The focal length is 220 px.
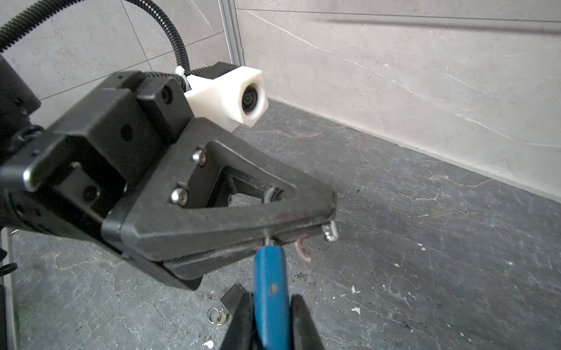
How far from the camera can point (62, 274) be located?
0.366 meters

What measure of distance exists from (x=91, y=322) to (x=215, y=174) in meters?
0.373

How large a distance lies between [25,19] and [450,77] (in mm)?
545

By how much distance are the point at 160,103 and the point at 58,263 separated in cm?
48.8

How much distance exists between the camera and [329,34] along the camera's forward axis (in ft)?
1.739

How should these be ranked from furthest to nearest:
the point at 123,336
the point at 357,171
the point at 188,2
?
the point at 188,2 → the point at 357,171 → the point at 123,336

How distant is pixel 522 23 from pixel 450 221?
11.23 inches

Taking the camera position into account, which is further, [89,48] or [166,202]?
[89,48]

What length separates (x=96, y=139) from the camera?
0.245 ft

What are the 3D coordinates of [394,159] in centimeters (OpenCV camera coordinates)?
(24.3, -3.0, 48.3)

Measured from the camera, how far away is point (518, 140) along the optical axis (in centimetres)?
40.2

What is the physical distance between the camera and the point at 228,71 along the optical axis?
164 millimetres

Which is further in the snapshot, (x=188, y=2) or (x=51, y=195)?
(x=188, y=2)

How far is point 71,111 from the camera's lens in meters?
0.081

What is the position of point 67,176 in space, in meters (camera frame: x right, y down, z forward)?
(-0.073, 0.001, 0.073)

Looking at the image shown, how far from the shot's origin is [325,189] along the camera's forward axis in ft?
0.321

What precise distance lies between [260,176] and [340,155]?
0.428 metres

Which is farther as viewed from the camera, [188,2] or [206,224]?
[188,2]

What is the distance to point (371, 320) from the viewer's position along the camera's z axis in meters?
0.285

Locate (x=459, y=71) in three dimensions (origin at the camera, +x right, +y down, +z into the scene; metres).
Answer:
(0.317, -0.172, 0.406)

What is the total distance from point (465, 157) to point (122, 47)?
2.684 feet

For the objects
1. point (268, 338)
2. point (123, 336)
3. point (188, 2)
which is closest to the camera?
point (268, 338)

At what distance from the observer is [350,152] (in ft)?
1.680
